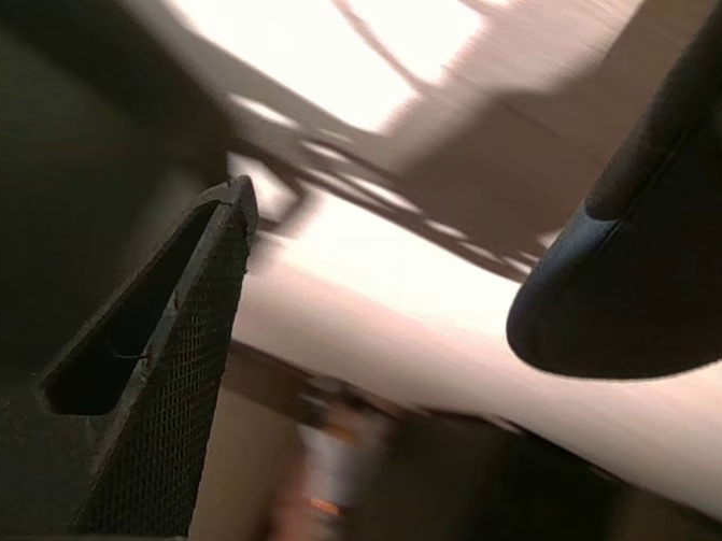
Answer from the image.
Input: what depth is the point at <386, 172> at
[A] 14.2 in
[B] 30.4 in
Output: A
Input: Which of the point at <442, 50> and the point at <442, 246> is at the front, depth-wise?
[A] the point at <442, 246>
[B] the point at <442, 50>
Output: B
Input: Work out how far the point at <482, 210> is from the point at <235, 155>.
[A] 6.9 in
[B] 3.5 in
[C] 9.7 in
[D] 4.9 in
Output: A
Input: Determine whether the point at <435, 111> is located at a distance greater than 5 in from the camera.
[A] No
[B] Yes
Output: B
